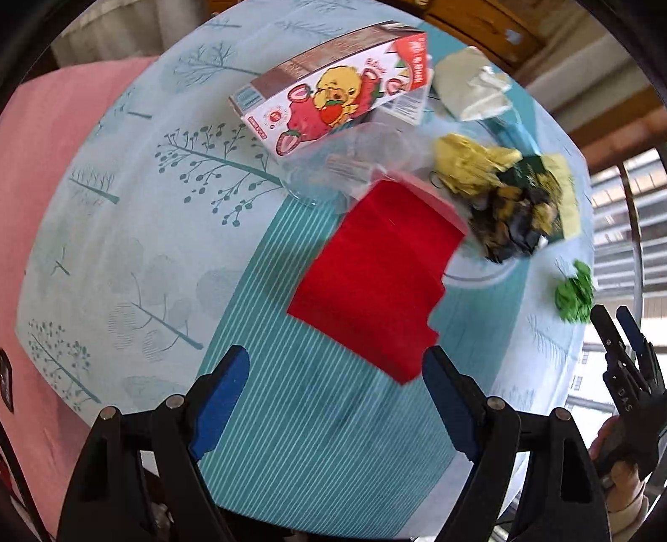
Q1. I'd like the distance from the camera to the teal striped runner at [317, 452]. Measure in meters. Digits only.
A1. 0.14

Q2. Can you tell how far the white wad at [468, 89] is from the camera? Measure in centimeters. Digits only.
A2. 16

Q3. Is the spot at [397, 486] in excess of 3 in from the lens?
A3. yes

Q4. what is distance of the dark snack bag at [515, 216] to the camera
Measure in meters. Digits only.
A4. 0.13

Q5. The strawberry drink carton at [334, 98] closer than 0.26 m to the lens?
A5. yes

